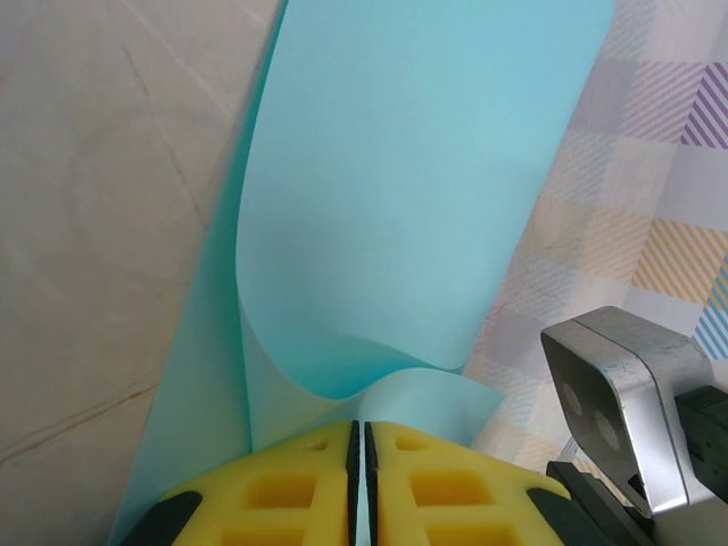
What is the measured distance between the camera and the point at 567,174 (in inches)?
6.78

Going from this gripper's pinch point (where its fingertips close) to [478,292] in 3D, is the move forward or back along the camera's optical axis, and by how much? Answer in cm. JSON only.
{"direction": "forward", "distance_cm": 3.7}

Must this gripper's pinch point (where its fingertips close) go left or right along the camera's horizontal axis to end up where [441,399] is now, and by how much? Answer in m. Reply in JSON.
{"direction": "right", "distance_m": 0.024}

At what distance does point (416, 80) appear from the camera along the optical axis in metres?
0.078

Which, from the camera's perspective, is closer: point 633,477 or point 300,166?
point 300,166

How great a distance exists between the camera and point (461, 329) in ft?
0.418

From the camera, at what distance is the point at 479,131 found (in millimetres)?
101

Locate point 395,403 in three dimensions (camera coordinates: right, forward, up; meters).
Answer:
(0.009, 0.108, -0.031)

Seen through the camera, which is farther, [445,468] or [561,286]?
[561,286]

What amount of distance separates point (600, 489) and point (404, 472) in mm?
117

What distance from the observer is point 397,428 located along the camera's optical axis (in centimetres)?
8.3

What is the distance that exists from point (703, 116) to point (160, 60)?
0.620m

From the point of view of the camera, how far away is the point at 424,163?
87mm

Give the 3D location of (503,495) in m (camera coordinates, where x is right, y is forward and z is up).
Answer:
(0.020, 0.061, -0.030)

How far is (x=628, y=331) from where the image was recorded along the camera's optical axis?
11.7cm

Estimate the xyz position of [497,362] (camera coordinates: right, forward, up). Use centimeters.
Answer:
(5.6, 17.7, -3.5)

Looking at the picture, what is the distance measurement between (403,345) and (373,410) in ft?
0.053

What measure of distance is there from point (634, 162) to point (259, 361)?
0.985ft

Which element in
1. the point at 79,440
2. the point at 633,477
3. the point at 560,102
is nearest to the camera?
the point at 79,440

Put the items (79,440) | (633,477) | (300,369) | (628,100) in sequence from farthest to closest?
(628,100)
(633,477)
(300,369)
(79,440)

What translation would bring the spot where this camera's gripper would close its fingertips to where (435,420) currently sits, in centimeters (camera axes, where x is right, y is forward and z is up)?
(2.2, 3.7, -0.7)

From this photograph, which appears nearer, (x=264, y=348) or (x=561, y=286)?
(x=264, y=348)

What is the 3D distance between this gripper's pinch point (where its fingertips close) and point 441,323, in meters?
0.039

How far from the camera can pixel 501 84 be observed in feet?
0.337

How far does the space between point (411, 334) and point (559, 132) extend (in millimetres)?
89

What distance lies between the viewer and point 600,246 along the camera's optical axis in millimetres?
277

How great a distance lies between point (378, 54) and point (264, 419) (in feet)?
0.202
